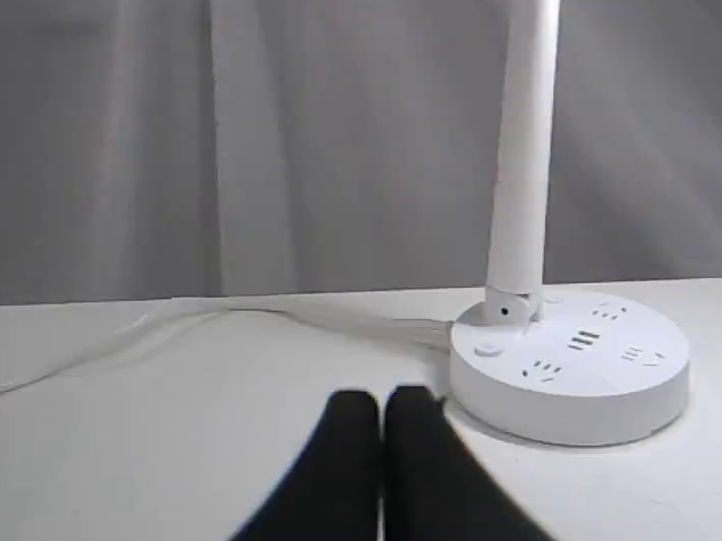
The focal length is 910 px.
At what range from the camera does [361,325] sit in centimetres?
66.0

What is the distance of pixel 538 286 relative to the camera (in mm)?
569

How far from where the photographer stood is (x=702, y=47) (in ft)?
4.708

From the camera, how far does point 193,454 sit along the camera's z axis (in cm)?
52.1

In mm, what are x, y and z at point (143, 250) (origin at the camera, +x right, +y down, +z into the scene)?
(-350, -33, 1477)

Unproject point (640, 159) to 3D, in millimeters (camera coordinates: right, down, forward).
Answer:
(452, -179, 1476)

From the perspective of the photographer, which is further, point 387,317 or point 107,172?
point 107,172

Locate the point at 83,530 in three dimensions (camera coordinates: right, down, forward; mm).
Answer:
(-138, 129, 464)

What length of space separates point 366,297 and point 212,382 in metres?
0.157

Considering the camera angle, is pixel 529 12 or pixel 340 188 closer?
pixel 529 12

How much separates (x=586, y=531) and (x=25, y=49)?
48.74 inches

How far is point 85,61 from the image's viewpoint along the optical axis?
1404 mm

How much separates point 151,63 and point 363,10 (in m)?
0.334

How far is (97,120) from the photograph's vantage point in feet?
4.676

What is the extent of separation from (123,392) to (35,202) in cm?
97.8

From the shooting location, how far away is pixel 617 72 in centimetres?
143.4

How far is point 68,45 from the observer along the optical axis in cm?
140.0

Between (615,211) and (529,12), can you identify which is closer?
(529,12)

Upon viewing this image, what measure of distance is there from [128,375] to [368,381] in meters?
0.160

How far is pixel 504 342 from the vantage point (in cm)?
56.1

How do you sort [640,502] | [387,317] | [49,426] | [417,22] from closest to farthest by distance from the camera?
[640,502]
[49,426]
[387,317]
[417,22]

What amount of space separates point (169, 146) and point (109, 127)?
0.322 feet

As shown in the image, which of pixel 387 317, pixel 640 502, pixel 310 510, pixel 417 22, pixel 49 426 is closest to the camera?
pixel 310 510
